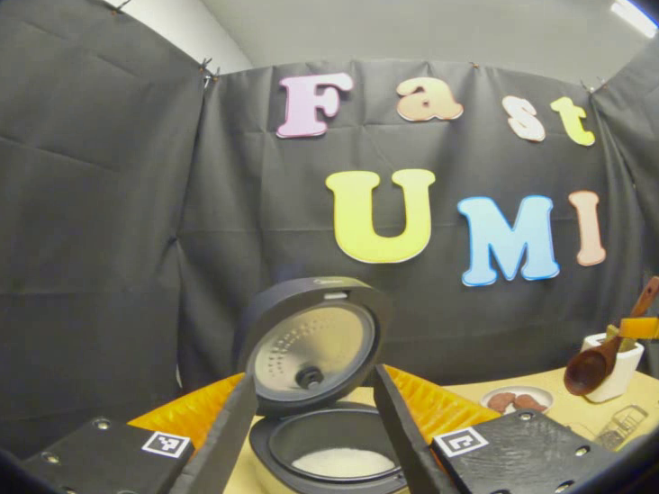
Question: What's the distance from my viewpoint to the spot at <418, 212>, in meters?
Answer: approximately 0.898m

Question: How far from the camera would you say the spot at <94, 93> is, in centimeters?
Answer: approximately 56.3cm

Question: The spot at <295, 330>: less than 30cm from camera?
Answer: no

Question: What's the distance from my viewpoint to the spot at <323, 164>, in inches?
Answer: approximately 38.9in

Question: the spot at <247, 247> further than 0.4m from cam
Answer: yes

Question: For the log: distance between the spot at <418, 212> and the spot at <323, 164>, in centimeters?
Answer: approximately 38.5cm

